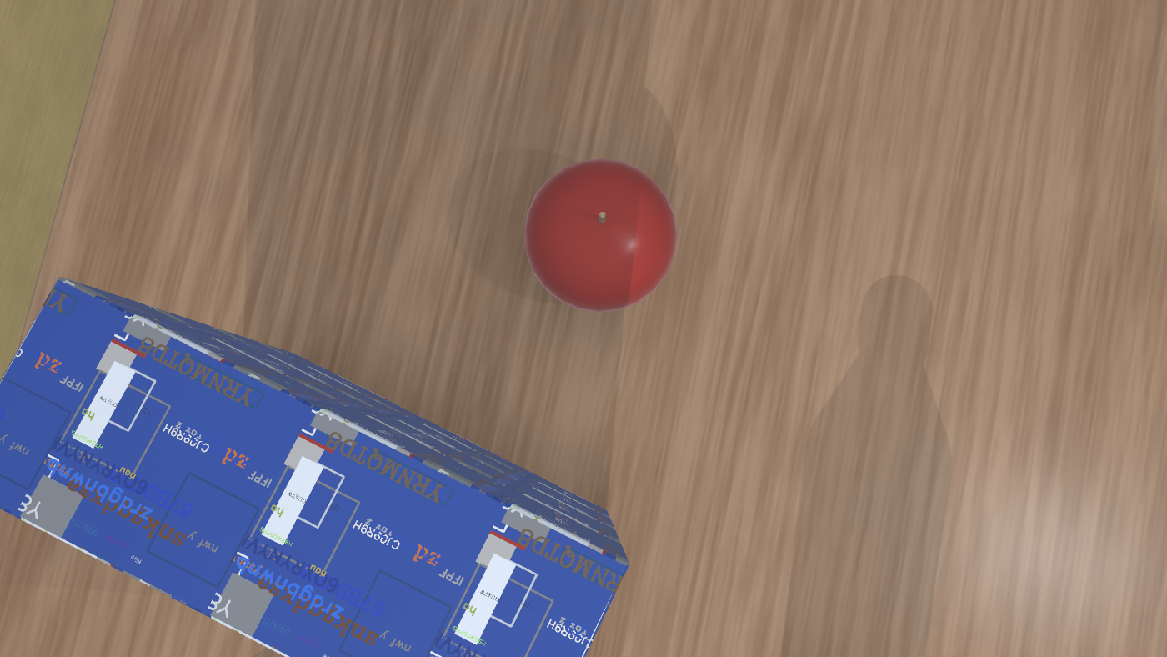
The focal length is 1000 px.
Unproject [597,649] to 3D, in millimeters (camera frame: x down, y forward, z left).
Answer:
(147, 460, -6)

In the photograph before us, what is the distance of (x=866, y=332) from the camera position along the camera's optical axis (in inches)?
18.80

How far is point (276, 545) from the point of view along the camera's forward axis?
250mm

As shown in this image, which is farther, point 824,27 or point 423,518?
point 824,27

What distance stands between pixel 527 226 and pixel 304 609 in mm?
228

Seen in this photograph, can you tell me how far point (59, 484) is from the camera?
251mm

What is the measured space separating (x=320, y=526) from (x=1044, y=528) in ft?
1.17

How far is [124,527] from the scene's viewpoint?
250 mm

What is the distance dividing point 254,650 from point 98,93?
0.28 meters

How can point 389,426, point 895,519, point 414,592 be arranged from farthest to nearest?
1. point 895,519
2. point 389,426
3. point 414,592

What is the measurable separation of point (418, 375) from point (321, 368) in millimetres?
46

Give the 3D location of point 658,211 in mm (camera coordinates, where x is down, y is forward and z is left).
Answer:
(-50, 429, -32)

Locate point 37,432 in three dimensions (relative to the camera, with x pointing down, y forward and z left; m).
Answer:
(0.026, 0.253, 0.137)

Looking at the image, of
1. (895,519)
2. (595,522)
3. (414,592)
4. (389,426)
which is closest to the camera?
(414,592)

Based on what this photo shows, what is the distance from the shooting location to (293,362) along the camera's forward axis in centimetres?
39.4

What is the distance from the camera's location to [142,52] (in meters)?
0.49

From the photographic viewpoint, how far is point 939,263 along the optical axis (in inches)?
18.96

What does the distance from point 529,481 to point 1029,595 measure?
0.25 meters

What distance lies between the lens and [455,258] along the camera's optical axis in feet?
1.58

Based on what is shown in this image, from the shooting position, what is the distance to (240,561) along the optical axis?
0.817 ft

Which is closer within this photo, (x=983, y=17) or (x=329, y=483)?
(x=329, y=483)

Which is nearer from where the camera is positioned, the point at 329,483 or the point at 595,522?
the point at 329,483

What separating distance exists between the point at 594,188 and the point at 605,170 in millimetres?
12
